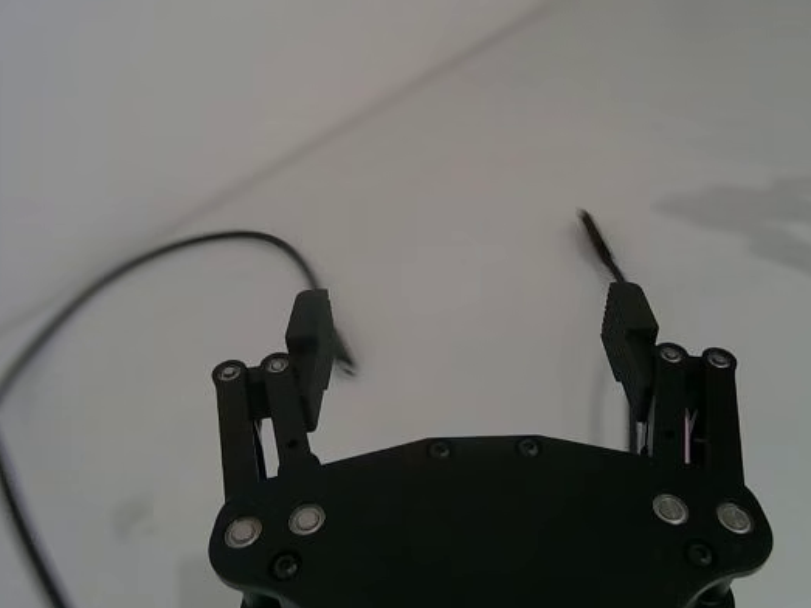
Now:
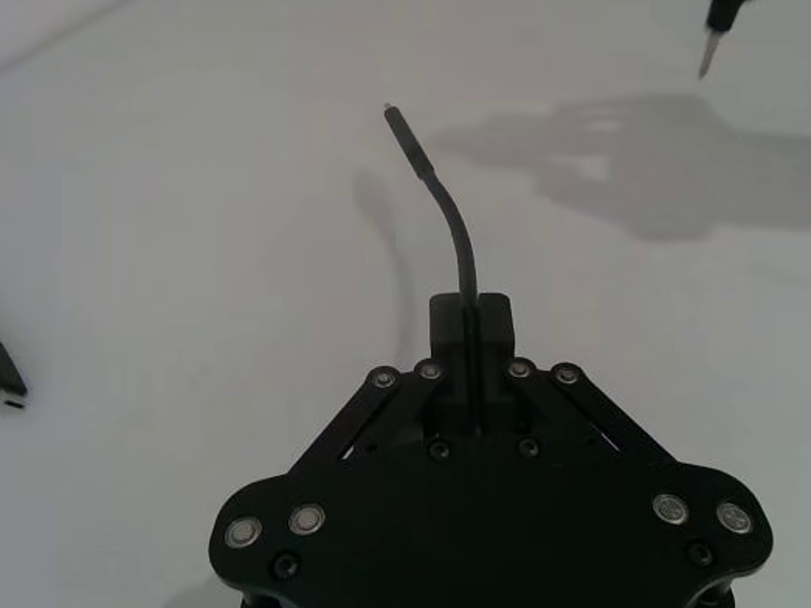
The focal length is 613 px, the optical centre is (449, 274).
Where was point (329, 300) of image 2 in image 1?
[571, 324]
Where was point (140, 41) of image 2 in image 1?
[423, 122]
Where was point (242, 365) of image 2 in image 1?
[505, 364]
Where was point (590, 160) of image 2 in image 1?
[800, 229]
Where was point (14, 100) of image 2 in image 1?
[338, 165]
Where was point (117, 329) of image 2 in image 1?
[414, 331]
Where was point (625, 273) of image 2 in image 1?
out of view
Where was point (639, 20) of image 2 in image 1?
out of view
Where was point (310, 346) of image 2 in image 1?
[557, 356]
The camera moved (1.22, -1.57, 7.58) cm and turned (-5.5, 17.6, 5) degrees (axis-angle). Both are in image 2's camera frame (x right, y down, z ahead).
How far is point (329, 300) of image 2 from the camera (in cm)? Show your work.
In image 1: (571, 324)
Lens distortion: small
With the camera's turn undone = (571, 324) rotated by (5.5, -17.6, -5) degrees = (382, 262)
Parallax in x = 382 - 329 = 53 px
Pixels from centre = 382 - 449 = -67 px
Depth = (focal length * move right - pixels from centre * move ahead) / parallax = (613 * 1.22 - (-67) * 7.58) / 53 = (747.86 - (-507.86)) / 53 = 1255.72 / 53 = 23.7 cm
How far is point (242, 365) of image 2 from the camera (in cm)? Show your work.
In image 1: (505, 364)
Lens distortion: small
With the camera's turn undone = (505, 364) rotated by (5.5, -17.6, -5) degrees = (320, 308)
Parallax in x = 320 - 242 = 78 px
Pixels from centre = 320 - 449 = -129 px
Depth = (focal length * move right - pixels from centre * move ahead) / parallax = (613 * 1.22 - (-129) * 7.58) / 78 = (747.86 - (-977.82)) / 78 = 1725.68 / 78 = 22.1 cm
